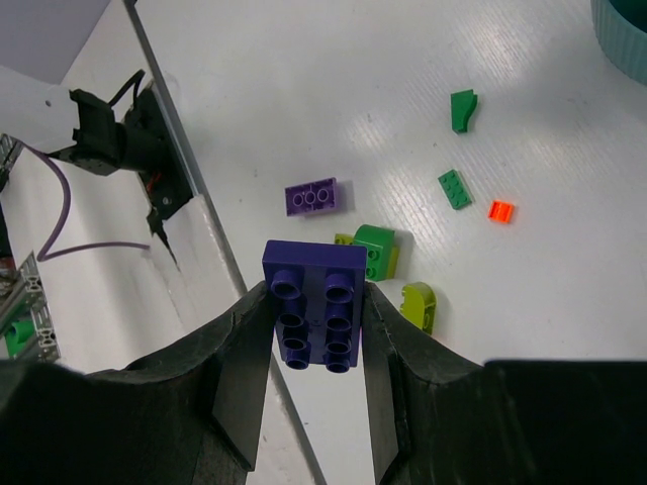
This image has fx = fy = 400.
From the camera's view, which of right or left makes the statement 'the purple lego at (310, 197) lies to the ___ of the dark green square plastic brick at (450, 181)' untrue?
right

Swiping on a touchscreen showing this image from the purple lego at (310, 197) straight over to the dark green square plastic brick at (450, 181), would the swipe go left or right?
right

